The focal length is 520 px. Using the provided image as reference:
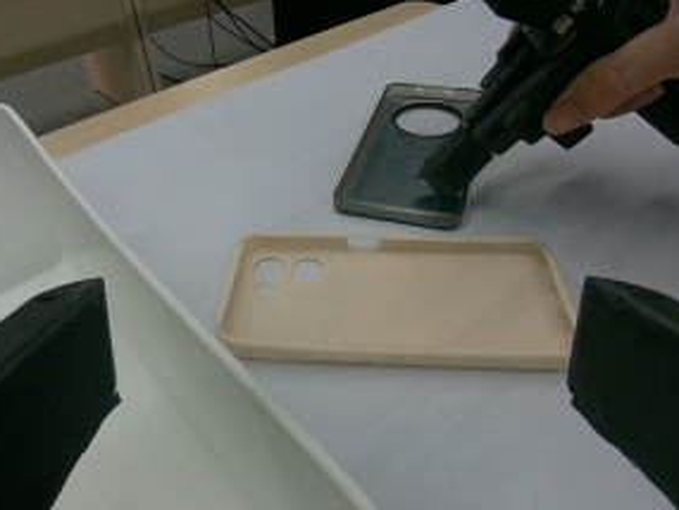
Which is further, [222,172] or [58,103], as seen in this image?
[58,103]

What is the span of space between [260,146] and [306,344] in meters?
0.20

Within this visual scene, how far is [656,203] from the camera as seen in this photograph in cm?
32.8

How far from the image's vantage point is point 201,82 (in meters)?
0.53

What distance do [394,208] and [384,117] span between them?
0.12 meters

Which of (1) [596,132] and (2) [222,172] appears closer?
(2) [222,172]

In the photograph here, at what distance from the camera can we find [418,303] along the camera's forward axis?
0.26 metres

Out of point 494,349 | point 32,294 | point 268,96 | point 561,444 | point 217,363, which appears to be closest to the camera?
point 217,363

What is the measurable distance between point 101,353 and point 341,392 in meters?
0.15

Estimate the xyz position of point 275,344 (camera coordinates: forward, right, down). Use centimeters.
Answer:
(23.8, -3.0, 4.1)

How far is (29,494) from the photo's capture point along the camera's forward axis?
0.06m

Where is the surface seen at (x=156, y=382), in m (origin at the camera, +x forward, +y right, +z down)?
(0.224, -0.082, 0.057)

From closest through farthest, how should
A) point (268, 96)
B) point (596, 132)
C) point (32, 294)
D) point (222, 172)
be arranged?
point (32, 294) < point (222, 172) < point (596, 132) < point (268, 96)

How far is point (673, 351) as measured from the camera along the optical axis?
74 millimetres

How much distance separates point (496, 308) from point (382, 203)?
3.83 inches

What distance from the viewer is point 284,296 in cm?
26.6

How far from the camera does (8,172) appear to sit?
24.9 cm

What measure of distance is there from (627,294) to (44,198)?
249 mm

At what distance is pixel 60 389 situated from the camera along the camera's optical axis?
7.2cm

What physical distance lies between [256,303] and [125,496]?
10.7 centimetres

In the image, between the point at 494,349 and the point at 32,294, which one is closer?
the point at 494,349

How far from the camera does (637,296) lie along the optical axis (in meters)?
0.08

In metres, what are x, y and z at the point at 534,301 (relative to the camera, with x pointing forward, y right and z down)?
(0.264, 0.096, 0.023)
